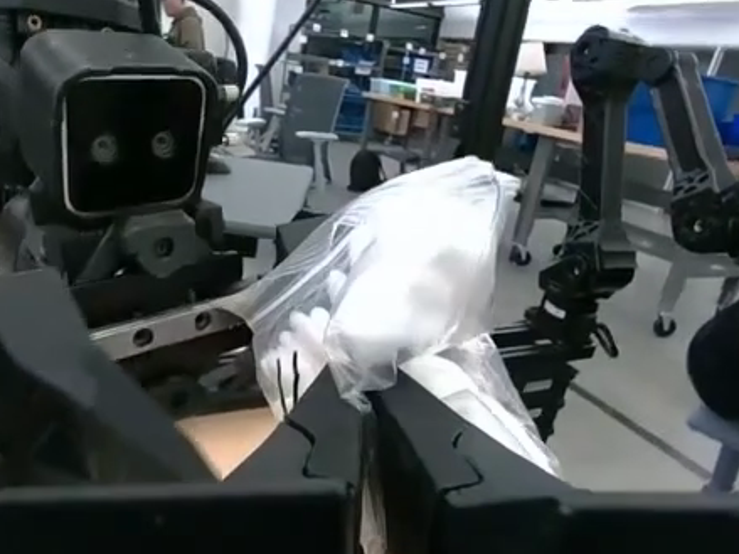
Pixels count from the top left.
What's the range from the camera to the surface at x=595, y=440 (centimeters)? Return JSON. -> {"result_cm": 214.6}
What's the range from the camera to the surface at x=480, y=261 (centimeters)? Return JSON. -> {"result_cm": 11.2}
What's the range from the camera to the surface at x=524, y=4 (centimeters)? Return JSON. -> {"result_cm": 48.2}
What's the range from the camera to the surface at x=157, y=214 (centimeters)? Return JSON. -> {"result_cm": 17.0}
What's the range from the camera to the surface at x=202, y=340 (centimeters)? Return JSON. -> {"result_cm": 18.1}
What's the range from the camera to the surface at x=672, y=337 (centimeters)? Return JSON. -> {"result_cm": 329.5}
Give an estimate of the distance between the surface at x=672, y=337 and the surface at x=157, y=214. [centimeters] Return JSON. -> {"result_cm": 361.1}
Please verify whether the lens is less than 40 cm from the surface at x=147, y=160. Return JSON. -> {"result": true}
